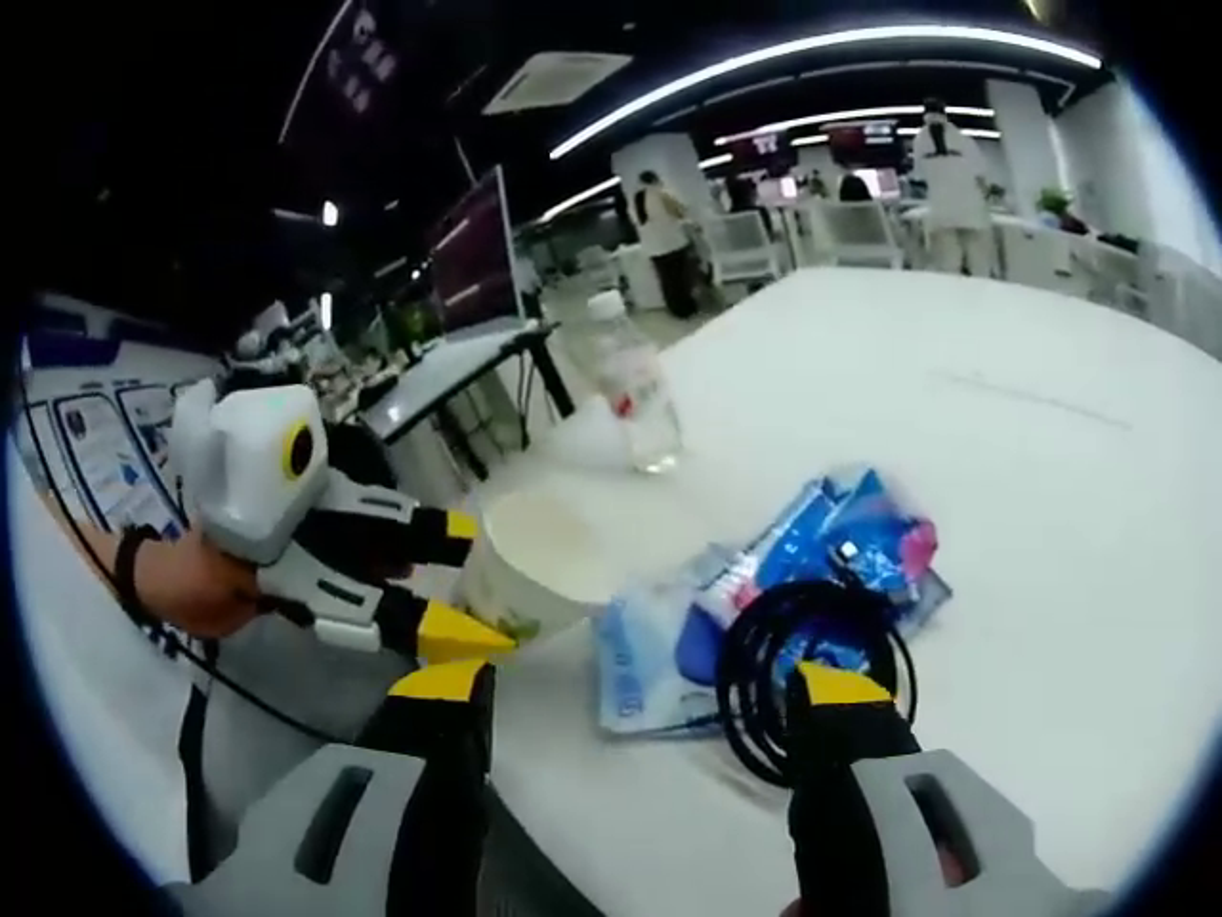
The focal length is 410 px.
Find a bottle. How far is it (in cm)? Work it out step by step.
Pixel: (631, 377)
Opposite edges: (603, 391), (661, 373)
Span in pixels = sqrt((661 - 603)**2 + (391 - 373)**2) = 61 px
Physical span ~ 5.5 cm
Depth = focal length * physical span / span in pixels = 410 * 5.5 / 61 = 37.0 cm
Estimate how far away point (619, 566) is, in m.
0.318
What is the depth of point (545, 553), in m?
0.175
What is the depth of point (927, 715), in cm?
14.2
